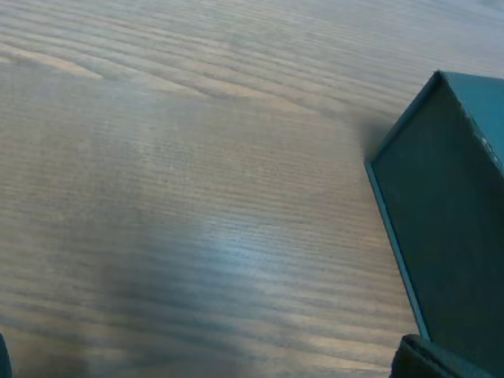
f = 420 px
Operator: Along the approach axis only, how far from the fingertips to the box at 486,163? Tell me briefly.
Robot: 11.0 cm ahead.
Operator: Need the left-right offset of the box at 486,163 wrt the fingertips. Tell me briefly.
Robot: Should be 13.4 cm right.
